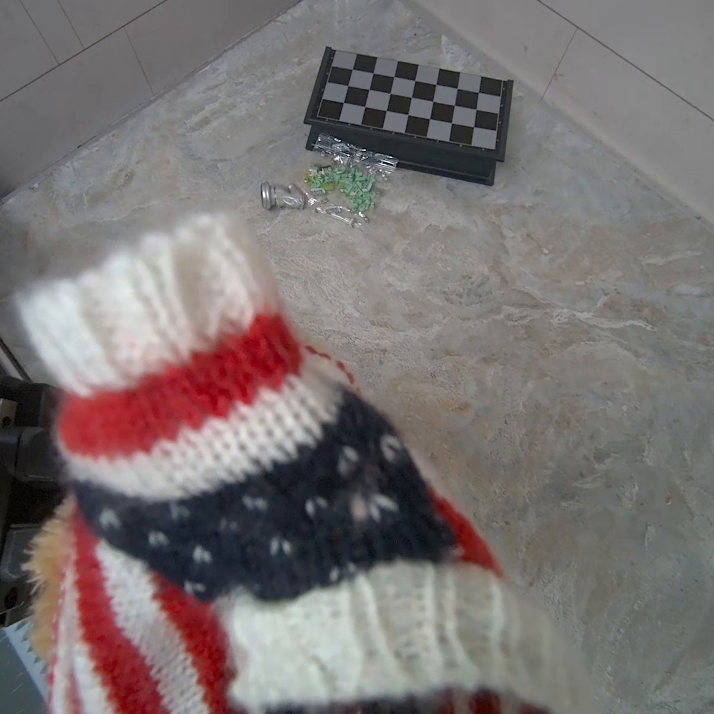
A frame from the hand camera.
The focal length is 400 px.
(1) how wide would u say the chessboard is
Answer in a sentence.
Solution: I'd estimate 128 millimeters.
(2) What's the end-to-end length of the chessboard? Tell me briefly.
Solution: Somewhere around 246 millimeters.
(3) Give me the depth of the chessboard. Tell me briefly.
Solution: 499 millimeters, roughly.
